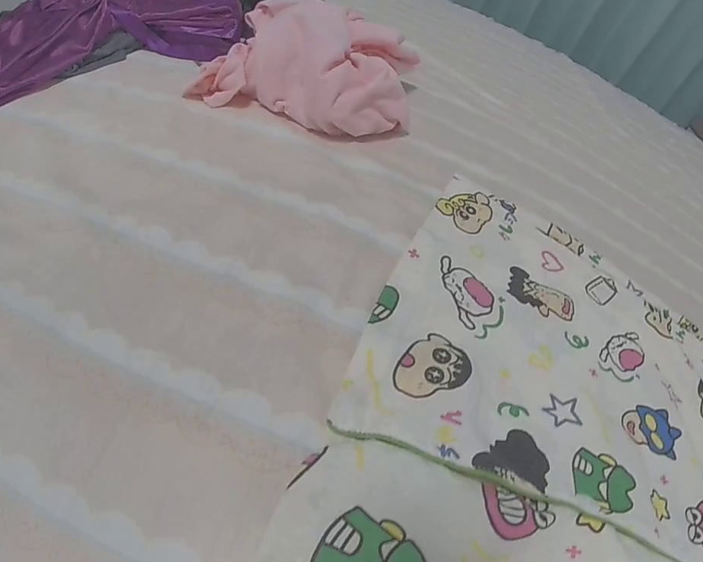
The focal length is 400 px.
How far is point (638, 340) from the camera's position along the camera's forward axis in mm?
273

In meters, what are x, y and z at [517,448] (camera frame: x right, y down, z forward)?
(0.088, 0.088, 0.187)

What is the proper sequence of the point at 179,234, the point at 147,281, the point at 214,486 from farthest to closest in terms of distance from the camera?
the point at 179,234
the point at 147,281
the point at 214,486

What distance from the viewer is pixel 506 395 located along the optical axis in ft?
0.707

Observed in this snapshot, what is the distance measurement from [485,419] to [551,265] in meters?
0.173

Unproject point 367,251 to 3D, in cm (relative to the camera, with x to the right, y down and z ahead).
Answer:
(1.1, -2.0, 28.0)

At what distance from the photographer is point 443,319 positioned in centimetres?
24.7

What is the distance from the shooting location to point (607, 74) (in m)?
1.247

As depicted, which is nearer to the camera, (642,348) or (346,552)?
(346,552)

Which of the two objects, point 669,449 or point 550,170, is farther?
point 550,170

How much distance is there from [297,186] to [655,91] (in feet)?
5.206

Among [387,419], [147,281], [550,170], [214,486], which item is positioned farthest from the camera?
[550,170]

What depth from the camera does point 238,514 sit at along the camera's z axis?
15.6 cm

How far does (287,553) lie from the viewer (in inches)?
5.21

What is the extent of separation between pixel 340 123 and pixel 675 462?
1.275 feet

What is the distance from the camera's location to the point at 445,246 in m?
0.293

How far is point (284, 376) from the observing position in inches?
8.16

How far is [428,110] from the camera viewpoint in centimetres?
46.5

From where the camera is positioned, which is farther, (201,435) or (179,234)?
(179,234)

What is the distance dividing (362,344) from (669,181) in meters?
0.692

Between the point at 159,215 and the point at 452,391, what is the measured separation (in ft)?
0.740

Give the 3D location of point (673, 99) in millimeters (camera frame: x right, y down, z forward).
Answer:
(1132, -793, 1201)

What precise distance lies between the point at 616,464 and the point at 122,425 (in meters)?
0.278
